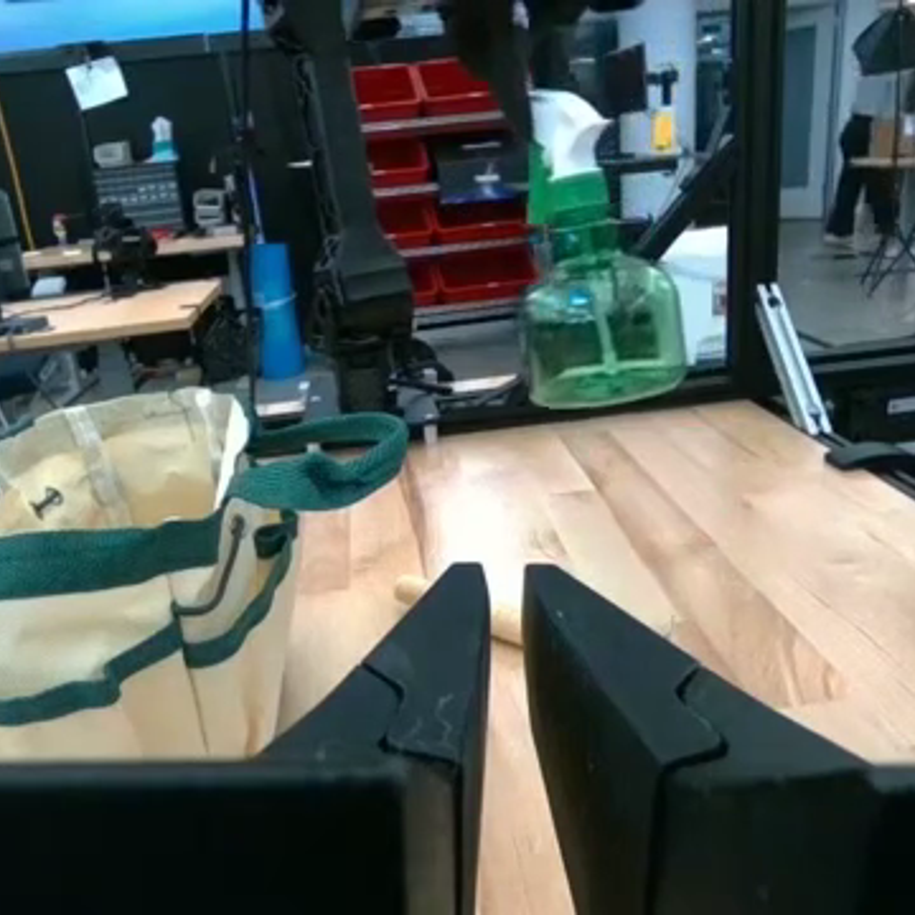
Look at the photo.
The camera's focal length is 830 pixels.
Q1. how much further forward from fingertips to the bottle at 606,344
Tell me briefly.
A1. I'd say 31.0 cm.

Q2. What's the approach-axis offset to the bag at 130,596 from the fingertips? Tell me briefly.
A2. Close to 13.6 cm.

Q3. distance left right from fingers to the bottle at 606,344? Tell me briefly.
A3. It's 7.5 cm to the right.

Q4. Which direction, left or right, aligns the end effector with the bag at 130,596? Tell me briefly.
A4. Left, that's it.

